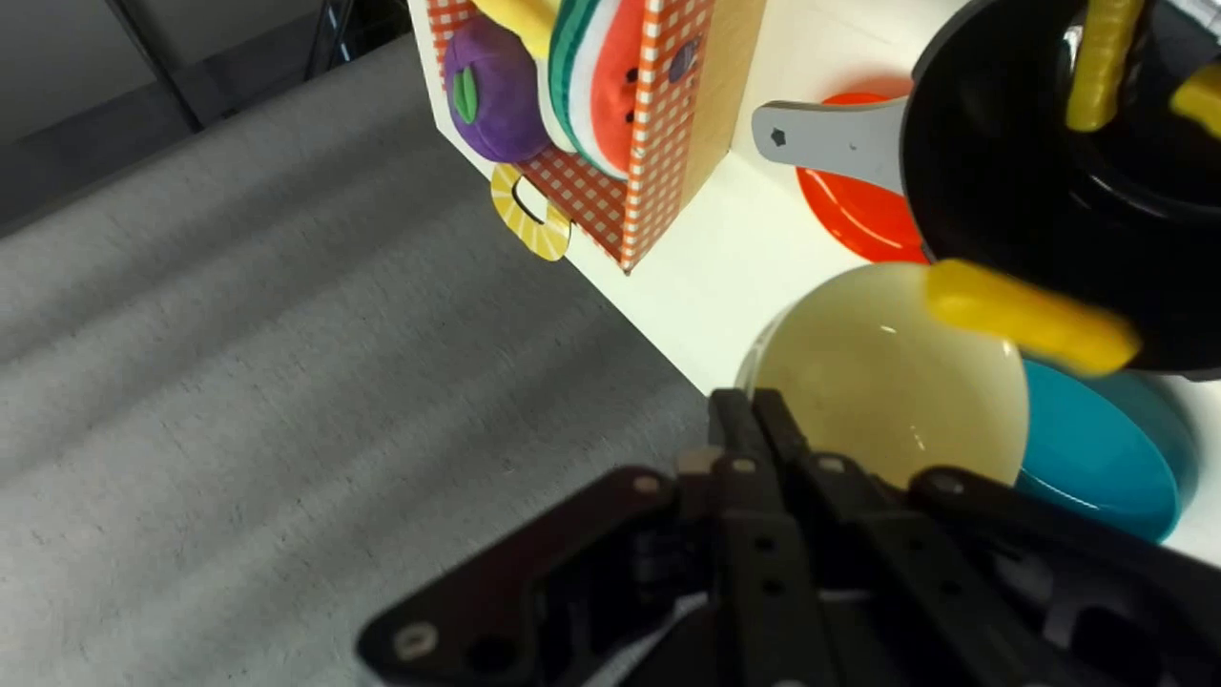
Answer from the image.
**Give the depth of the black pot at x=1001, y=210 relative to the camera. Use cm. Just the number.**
24.2

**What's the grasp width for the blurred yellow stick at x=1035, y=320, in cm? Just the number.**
1.7

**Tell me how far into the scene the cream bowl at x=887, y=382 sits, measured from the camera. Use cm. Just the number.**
18.7

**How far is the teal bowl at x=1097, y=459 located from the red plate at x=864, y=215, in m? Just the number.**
0.159

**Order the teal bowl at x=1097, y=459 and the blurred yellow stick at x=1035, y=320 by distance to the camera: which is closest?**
blurred yellow stick

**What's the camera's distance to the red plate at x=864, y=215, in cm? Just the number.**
35.9

